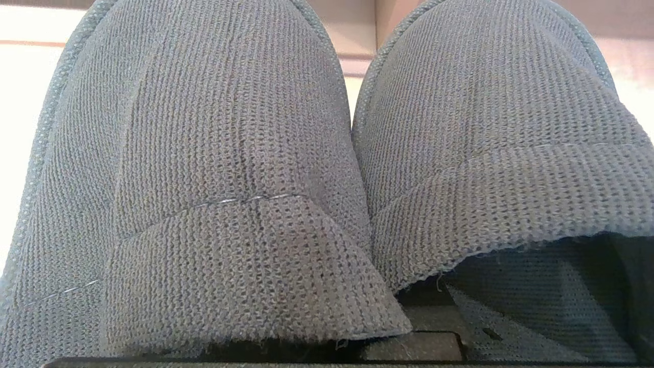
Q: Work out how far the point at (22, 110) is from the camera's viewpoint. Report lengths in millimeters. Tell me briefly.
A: The point at (22, 110) lies at roughly 665 millimeters from the camera.
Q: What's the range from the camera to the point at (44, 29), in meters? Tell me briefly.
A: From the viewpoint of this photo, the point at (44, 29) is 0.63 meters away.
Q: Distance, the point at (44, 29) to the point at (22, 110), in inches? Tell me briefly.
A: The distance separating the point at (44, 29) and the point at (22, 110) is roughly 7 inches.
